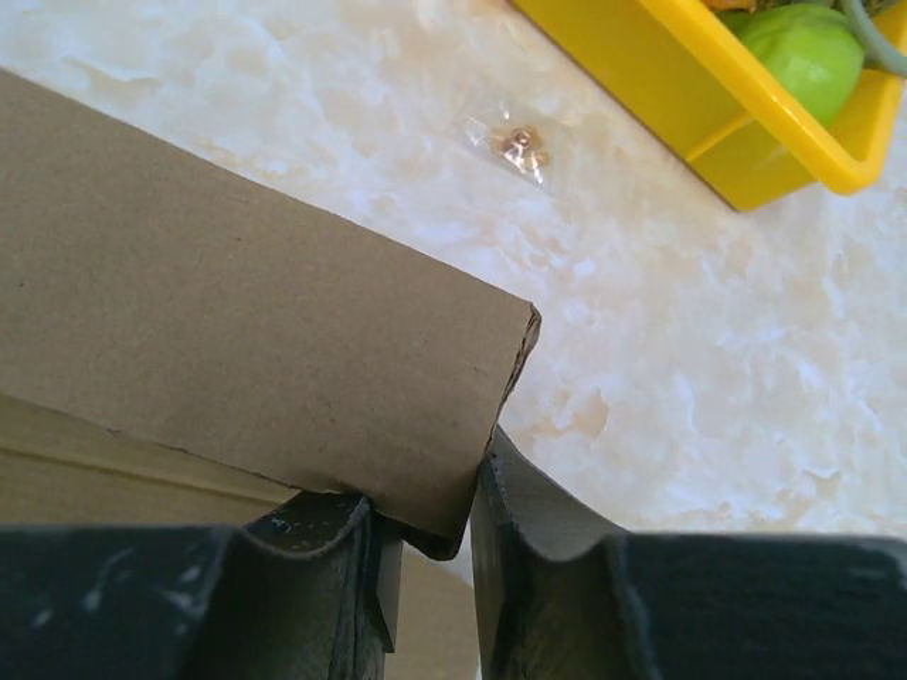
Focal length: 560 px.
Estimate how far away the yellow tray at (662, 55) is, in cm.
25.7
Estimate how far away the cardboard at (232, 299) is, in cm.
11.2
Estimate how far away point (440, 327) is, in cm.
11.5
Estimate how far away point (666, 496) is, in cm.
23.4
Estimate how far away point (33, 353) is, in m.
0.101
